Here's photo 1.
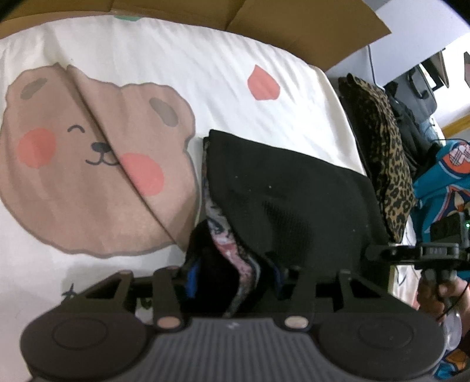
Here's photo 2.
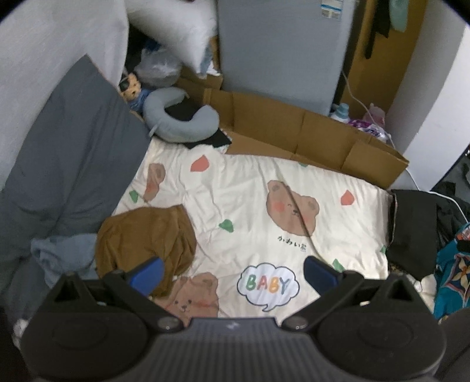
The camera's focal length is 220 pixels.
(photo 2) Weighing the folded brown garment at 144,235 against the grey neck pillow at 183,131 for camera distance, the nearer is the folded brown garment.
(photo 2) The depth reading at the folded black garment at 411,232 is 22 in.
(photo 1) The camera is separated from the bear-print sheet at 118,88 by 6 in.
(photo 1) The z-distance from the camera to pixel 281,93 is 11 in.
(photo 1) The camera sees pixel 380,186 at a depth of 13 in.
